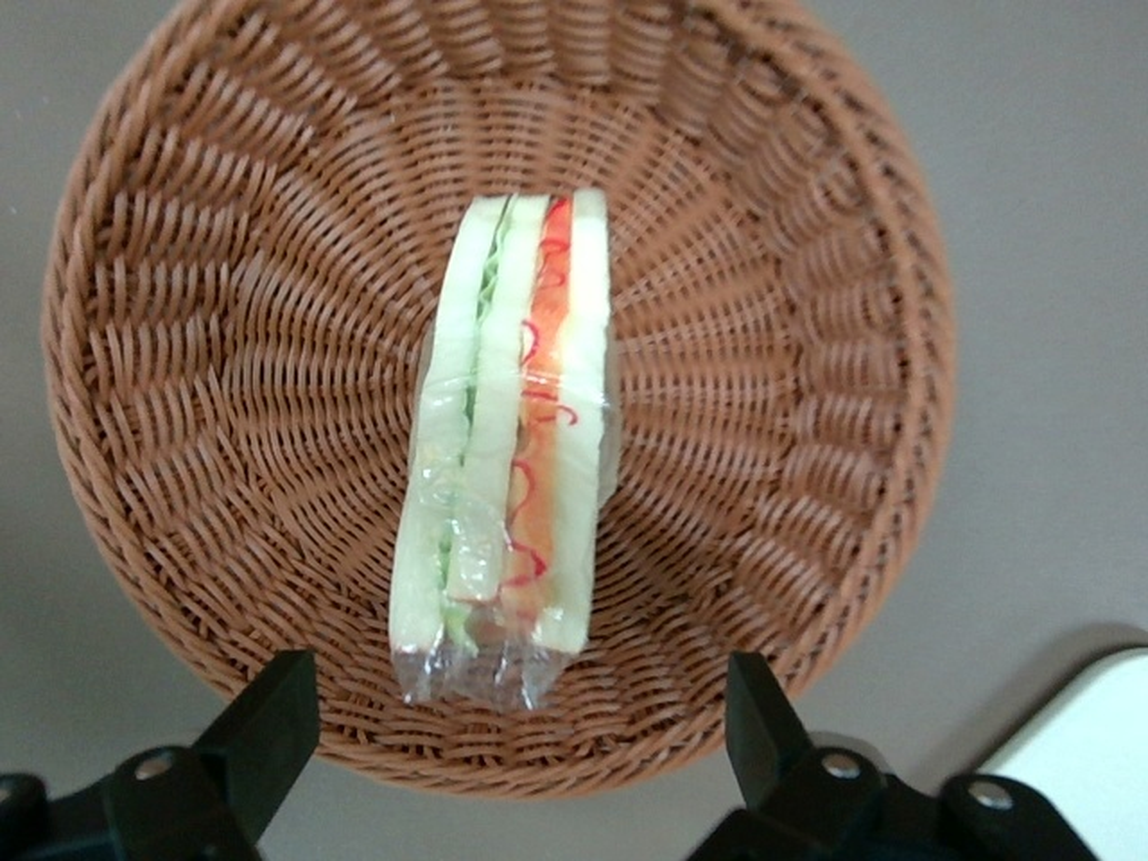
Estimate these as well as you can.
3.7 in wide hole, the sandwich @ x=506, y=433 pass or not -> Yes.
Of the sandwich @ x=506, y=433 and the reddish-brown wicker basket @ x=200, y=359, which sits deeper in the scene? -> The reddish-brown wicker basket.
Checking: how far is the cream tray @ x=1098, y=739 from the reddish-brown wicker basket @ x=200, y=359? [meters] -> 0.404 m.
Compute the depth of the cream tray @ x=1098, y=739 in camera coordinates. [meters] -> 0.300 m.
